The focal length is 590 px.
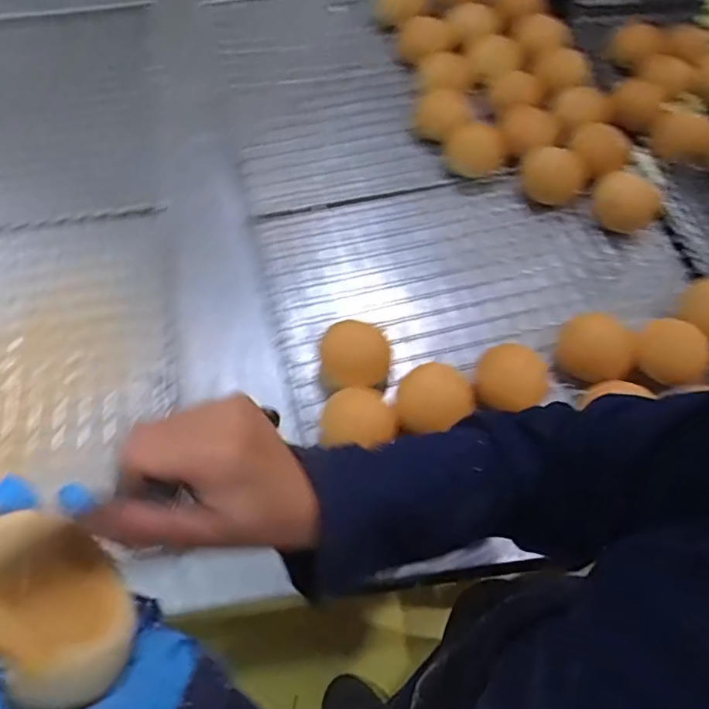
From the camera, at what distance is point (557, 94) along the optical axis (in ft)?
2.56

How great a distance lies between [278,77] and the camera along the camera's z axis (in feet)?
2.95

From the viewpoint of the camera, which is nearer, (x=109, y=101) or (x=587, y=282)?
(x=587, y=282)

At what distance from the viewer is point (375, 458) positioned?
0.35 meters

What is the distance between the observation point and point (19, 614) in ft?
0.62

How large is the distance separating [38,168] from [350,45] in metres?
0.50

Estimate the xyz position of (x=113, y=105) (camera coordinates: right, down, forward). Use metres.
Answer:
(-0.327, -0.338, 0.807)

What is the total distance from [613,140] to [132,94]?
638 mm

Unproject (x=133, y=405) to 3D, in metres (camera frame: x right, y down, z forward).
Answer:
(-0.232, 0.053, 0.623)

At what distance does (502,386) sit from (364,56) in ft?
1.89

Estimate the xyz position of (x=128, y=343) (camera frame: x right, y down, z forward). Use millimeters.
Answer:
(-247, -12, 651)

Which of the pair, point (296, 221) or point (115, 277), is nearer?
point (115, 277)

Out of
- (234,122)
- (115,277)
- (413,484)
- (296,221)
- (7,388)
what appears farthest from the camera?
(234,122)

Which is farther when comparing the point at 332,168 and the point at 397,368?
the point at 332,168

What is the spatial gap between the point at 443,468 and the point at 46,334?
1.624 feet

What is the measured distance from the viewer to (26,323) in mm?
657

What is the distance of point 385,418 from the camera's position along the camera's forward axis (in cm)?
58.8

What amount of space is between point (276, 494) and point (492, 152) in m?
0.69

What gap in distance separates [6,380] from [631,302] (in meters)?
0.70

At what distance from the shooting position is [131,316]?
665mm

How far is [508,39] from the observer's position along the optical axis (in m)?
0.85

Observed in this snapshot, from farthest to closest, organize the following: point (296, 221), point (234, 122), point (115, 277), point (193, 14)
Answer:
1. point (193, 14)
2. point (234, 122)
3. point (296, 221)
4. point (115, 277)

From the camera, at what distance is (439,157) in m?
0.82
